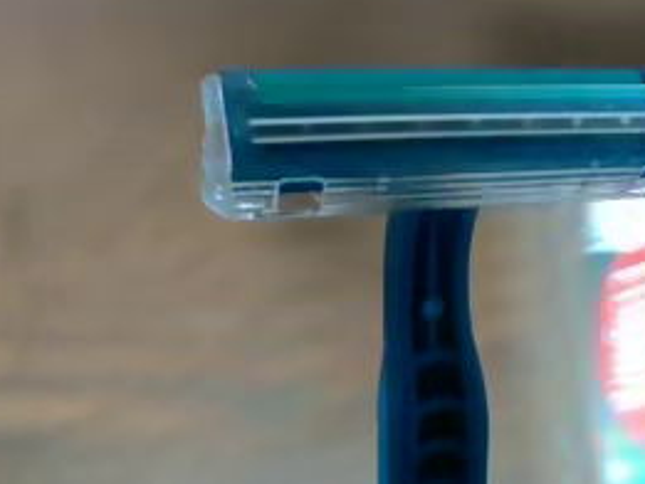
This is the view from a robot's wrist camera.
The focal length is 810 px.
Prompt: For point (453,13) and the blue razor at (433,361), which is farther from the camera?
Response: point (453,13)

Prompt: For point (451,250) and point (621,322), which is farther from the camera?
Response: point (621,322)

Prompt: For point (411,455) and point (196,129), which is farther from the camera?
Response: point (196,129)

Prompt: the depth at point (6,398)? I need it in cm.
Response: 27.4

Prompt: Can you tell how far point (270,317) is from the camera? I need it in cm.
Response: 27.8

